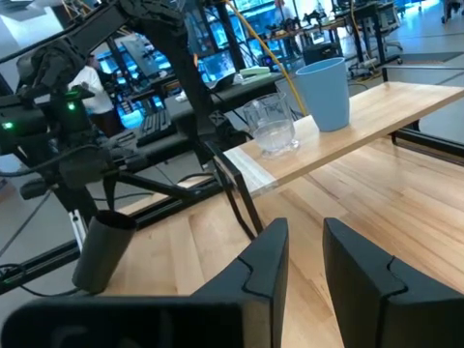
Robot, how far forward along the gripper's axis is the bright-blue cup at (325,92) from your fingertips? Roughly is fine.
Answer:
It's 40 centimeters.
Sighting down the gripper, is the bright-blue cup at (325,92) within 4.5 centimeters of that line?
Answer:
no
